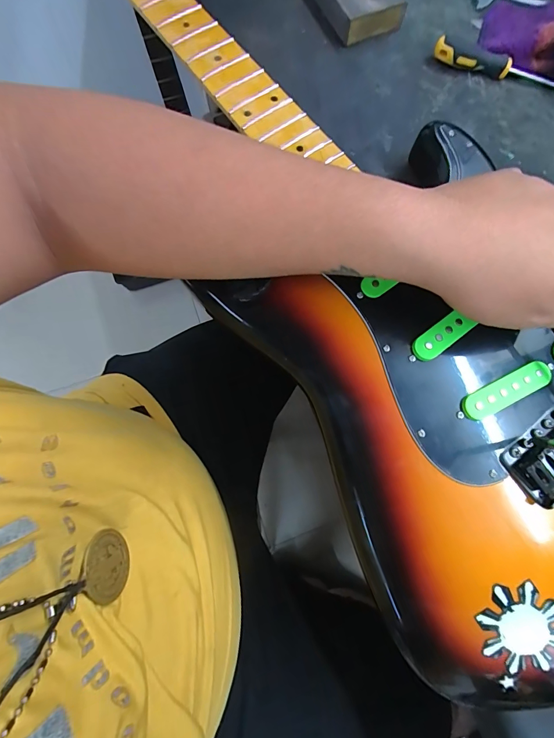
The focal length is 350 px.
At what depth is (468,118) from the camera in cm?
34.2

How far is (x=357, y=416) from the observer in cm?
23.9

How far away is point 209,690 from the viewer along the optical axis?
0.952 ft

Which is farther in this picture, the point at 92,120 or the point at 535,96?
the point at 535,96

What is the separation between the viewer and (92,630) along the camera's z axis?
8.98 inches

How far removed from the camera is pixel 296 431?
0.972m

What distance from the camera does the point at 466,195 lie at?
0.194 meters

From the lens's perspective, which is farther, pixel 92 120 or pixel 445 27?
pixel 445 27

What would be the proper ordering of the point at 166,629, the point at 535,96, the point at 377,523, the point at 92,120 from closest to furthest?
the point at 92,120 → the point at 377,523 → the point at 166,629 → the point at 535,96

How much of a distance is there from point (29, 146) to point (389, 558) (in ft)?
1.019

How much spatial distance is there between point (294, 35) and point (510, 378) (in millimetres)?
407

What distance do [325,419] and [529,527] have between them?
0.485 feet

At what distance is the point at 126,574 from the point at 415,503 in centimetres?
20.8

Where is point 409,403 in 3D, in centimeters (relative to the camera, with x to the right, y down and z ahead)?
(9.3, 2.4, 23.9)

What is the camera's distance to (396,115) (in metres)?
0.339

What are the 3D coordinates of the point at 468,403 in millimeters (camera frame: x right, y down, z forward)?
(132, 23, 235)

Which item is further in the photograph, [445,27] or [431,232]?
[445,27]

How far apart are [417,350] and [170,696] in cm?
28.5

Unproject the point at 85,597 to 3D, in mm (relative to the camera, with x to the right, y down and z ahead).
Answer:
(-116, 140, 232)

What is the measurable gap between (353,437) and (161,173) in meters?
0.195

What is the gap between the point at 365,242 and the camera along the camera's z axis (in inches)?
7.18

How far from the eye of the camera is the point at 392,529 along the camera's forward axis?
0.229 metres

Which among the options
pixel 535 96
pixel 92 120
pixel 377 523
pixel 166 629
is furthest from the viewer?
pixel 535 96
